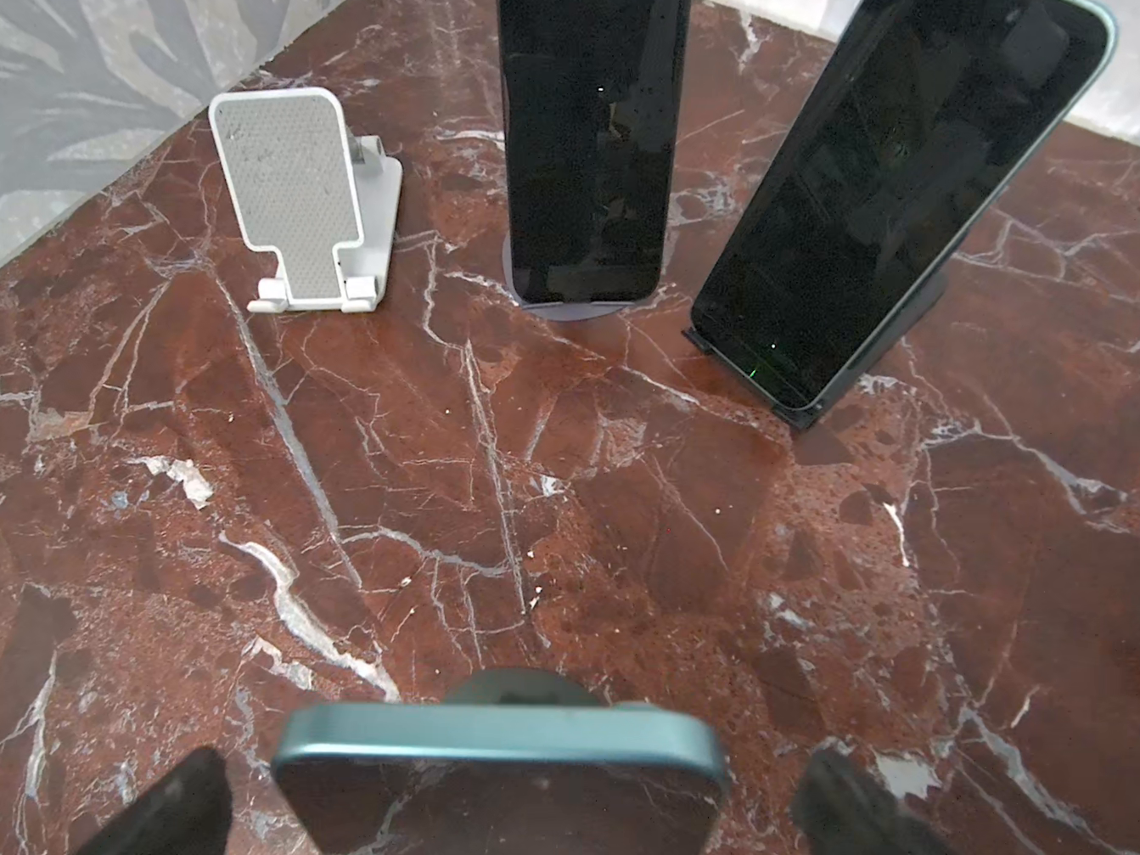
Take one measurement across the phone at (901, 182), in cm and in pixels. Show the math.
Real size ≈ 7.0 cm
Edge pixels: (801, 110), (966, 229)
Apparent size = √((966 - 801)² + (229 - 110)²) = 203 px
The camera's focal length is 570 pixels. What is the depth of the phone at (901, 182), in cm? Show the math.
Distance = focal length × real size / apparent size = 570 × 7.0 / 203 = 19.7 cm
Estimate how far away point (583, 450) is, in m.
0.28
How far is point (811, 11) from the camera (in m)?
0.42
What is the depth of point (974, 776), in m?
0.21
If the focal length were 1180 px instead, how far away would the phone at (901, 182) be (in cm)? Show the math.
Distance = focal length × real size / apparent size = 1180 × 7.0 / 203 = 40.7 cm
